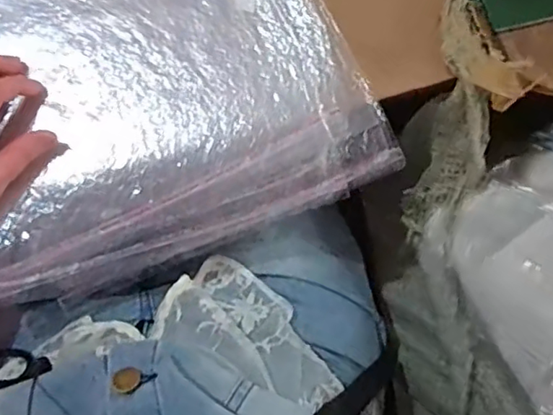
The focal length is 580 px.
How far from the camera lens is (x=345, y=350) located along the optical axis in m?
0.543

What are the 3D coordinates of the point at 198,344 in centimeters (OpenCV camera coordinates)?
(-5.9, 9.7, 45.7)

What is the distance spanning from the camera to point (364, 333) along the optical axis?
0.567 metres

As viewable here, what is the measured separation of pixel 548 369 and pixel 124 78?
420 millimetres

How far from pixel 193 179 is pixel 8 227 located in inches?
5.44

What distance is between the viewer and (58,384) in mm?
374

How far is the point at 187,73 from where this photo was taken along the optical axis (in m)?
0.460

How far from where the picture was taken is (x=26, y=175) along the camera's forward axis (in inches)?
16.85

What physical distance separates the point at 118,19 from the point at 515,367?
17.46 inches

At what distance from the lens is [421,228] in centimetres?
55.6

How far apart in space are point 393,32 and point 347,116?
8.8 cm

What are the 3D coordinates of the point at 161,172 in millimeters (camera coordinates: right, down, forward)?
(-89, -30, 447)

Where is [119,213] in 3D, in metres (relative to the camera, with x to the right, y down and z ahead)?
(-0.119, 0.000, 0.444)

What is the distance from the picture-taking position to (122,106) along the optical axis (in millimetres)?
451

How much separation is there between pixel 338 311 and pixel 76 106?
0.295 meters

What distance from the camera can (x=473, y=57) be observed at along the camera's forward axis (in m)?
0.468

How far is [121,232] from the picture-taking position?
0.447 meters
